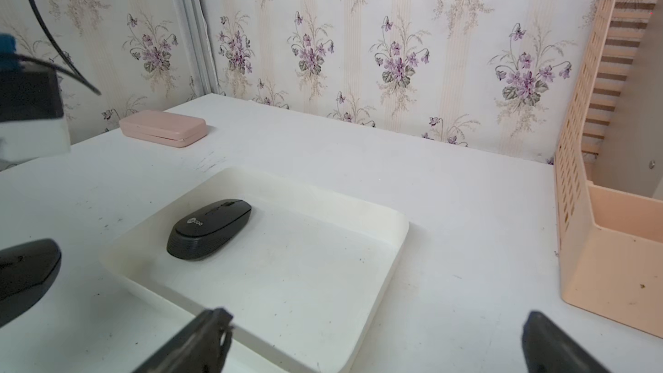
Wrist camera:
Input: I'd like the distance from the camera to the tray seen at (299, 278).
Output: 32.2 centimetres.
Input: distance left right from fingers to the tray seen at (299, 278)?
Output: 7.0 centimetres to the left.
Input: On which side, left or right, of the fingers is the black mouse seen at (207, 228)?
Output: Left.
